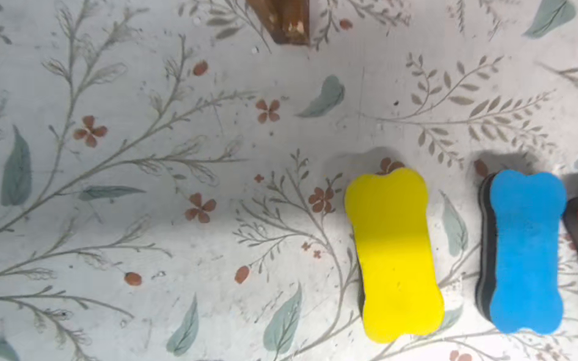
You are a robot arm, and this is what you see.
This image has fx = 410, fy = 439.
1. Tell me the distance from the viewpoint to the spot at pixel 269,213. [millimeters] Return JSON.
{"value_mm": 213}
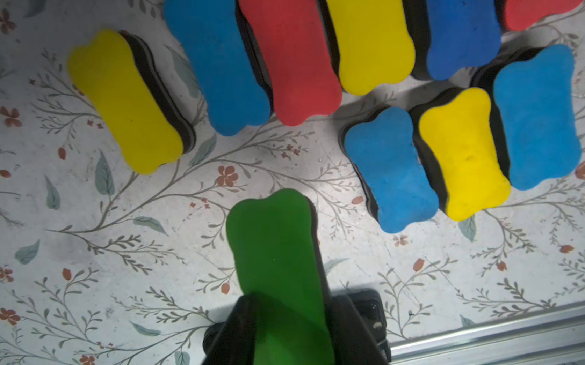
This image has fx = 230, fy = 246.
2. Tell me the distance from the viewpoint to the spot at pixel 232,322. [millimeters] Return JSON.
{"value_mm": 80}
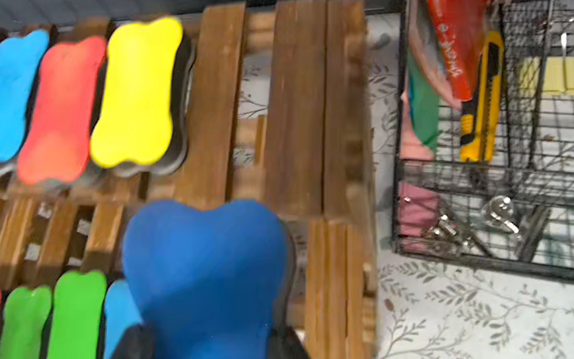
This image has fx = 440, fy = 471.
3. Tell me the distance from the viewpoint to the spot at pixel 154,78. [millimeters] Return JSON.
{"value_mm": 192}
